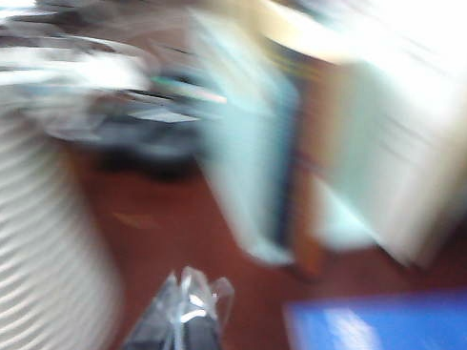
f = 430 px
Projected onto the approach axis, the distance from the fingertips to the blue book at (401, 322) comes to 16.0 centimeters.
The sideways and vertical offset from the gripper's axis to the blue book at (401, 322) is 15.0 centimeters right and 22.3 centimeters down.
